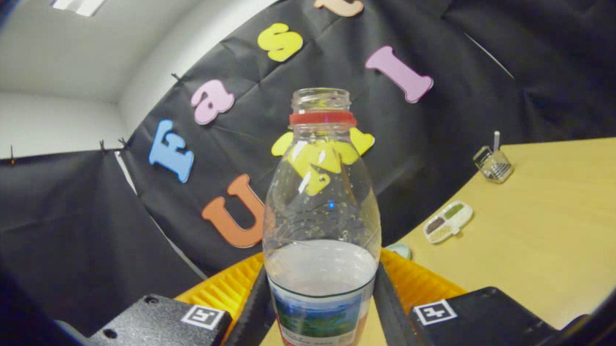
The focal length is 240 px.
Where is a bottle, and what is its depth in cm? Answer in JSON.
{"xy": [322, 231], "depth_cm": 9.6}
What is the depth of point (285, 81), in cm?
102.5
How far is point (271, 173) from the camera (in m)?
0.98
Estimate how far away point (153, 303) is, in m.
0.06
